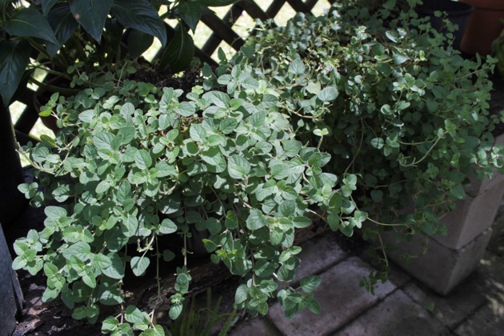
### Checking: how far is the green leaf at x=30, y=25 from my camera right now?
Approx. 1.32 m

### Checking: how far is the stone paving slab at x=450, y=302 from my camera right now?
Approx. 1.88 m

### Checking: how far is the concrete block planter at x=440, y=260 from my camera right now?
Approx. 1.86 m

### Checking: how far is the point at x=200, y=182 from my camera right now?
Approx. 1.30 m

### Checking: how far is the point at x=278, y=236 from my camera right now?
Approx. 1.25 m

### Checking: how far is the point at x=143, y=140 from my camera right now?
Approx. 1.31 m

